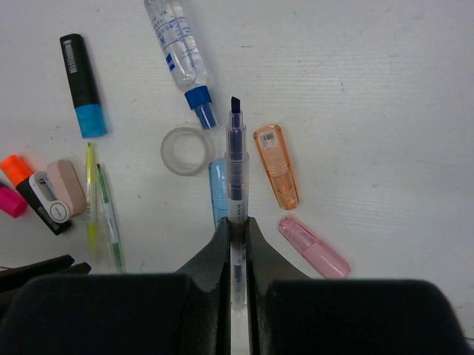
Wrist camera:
For my lab report, what is the width of the blue highlighter at (x=83, y=86)? No need to be exact. Spell it out.
Answer:
Twenty-six millimetres
Determine the physical width of the orange highlighter at (x=269, y=138). No need to be exact. Spell it out.
Answer:
Twenty-five millimetres
Of the two, the pen at (x=235, y=153) and the pink highlighter at (x=326, y=262), which one is farther back?
Answer:
The pink highlighter
In actual size, not how it looks in the picture, is the blue highlighter at (x=83, y=86) or the orange highlighter at (x=269, y=138) bigger?
Answer:
The blue highlighter
